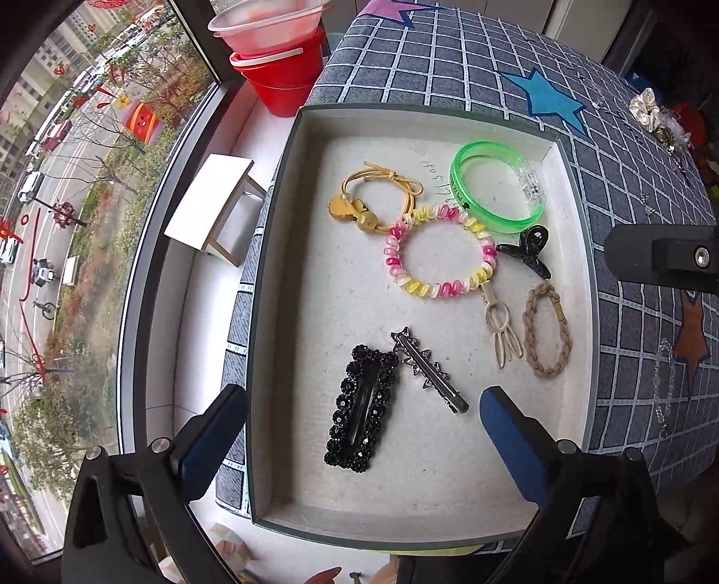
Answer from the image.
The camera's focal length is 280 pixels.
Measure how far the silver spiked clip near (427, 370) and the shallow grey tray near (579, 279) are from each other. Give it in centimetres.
12.9 centimeters
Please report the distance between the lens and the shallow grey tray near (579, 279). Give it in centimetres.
15.2 centimeters
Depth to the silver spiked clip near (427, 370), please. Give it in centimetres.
16.0 centimeters
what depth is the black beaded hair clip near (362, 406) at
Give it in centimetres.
15.9 centimeters
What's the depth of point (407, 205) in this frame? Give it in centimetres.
18.0 centimeters
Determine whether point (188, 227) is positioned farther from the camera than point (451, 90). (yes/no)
yes
